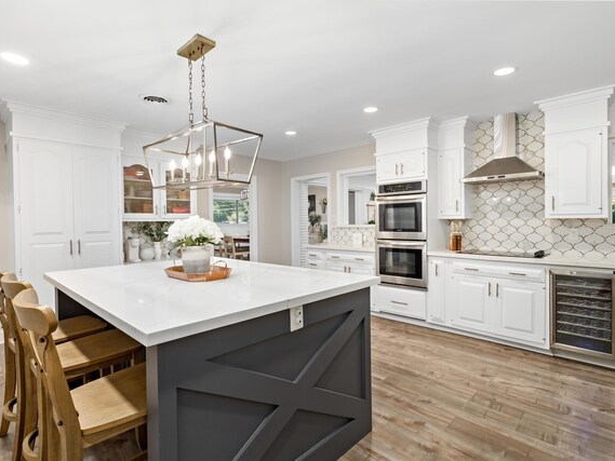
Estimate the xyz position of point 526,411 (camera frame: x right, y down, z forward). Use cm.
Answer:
(150, 124, 235)

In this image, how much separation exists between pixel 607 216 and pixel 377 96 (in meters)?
2.43

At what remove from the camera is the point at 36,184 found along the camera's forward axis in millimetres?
3682

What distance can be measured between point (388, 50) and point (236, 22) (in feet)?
3.56

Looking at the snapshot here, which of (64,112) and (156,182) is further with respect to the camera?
(156,182)

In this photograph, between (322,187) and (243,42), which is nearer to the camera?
(243,42)

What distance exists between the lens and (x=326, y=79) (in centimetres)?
300

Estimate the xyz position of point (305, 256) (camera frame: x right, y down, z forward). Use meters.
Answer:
(-0.03, 0.49, 6.57)

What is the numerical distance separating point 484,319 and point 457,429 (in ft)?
5.90

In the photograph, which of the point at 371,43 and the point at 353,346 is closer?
the point at 353,346

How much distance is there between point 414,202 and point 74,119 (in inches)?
157

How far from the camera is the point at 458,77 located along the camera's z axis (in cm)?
294

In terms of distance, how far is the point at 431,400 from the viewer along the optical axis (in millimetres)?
2538

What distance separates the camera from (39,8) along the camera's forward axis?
6.69 ft

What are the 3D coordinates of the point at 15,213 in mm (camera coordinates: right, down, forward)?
(-2908, -172, 3565)

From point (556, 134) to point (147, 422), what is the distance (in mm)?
4076

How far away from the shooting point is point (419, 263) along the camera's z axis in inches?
166

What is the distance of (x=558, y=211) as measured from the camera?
342cm

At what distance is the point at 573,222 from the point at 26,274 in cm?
566

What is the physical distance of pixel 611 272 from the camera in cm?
295

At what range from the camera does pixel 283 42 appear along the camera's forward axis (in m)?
2.40

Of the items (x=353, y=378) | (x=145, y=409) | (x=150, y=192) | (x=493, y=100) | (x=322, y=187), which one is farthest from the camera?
(x=322, y=187)

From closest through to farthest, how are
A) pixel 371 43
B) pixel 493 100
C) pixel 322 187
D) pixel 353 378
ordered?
pixel 353 378, pixel 371 43, pixel 493 100, pixel 322 187
